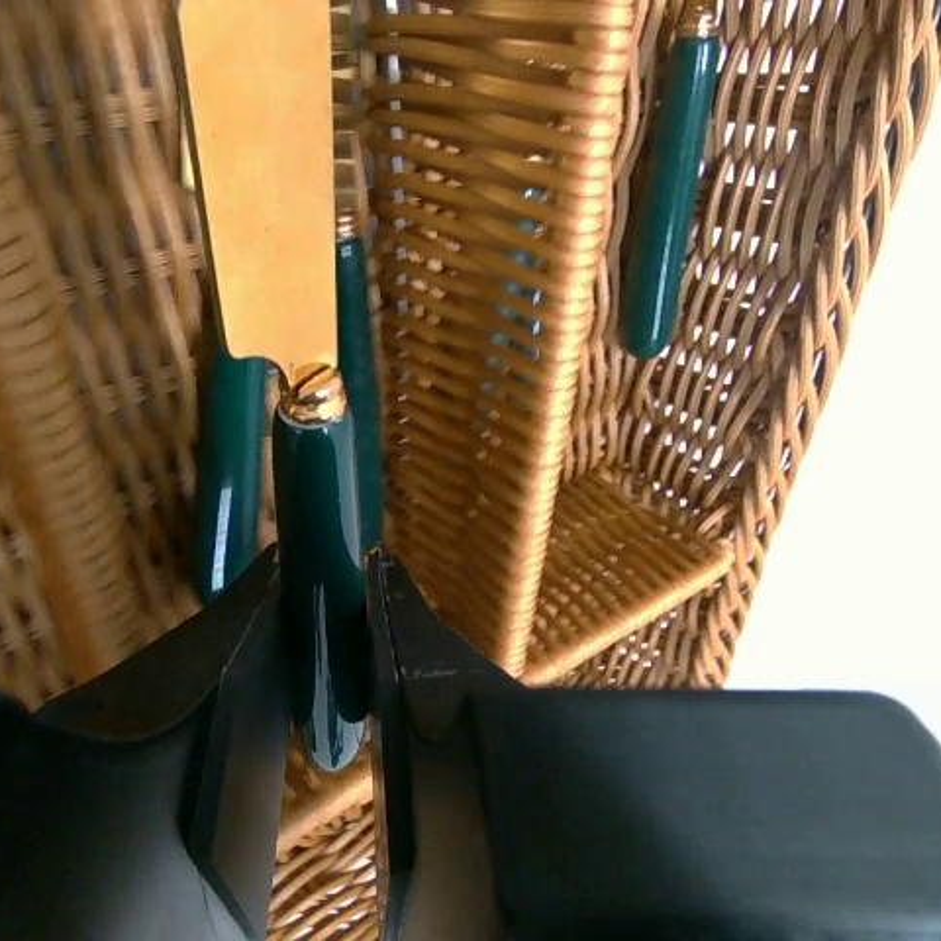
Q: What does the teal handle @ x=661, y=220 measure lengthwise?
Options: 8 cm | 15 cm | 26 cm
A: 8 cm
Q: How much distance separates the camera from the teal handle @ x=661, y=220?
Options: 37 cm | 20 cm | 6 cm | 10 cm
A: 20 cm
